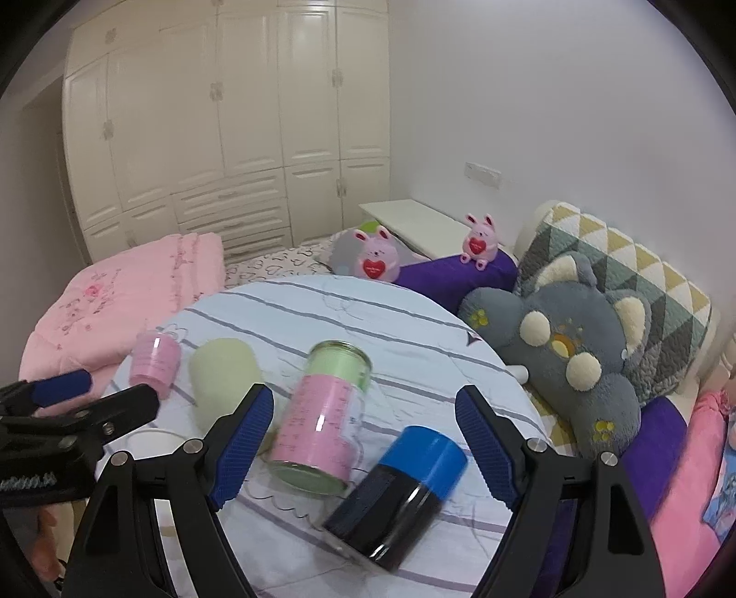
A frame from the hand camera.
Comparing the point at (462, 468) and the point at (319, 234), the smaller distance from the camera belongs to the point at (462, 468).
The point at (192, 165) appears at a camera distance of 140.3 cm.
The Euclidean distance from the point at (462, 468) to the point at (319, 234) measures 205.3 cm.
